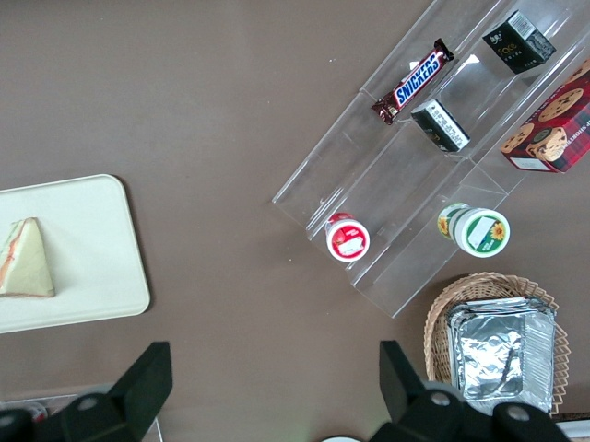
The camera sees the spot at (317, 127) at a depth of 59.5 centimetres.
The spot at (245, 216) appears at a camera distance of 62.5 centimetres.
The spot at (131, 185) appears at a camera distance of 61.9 centimetres.
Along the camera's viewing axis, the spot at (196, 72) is 58.1 centimetres out.
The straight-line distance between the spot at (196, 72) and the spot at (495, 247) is 49.3 centimetres.
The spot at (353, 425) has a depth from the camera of 70.0 centimetres.
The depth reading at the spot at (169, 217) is 62.8 centimetres.
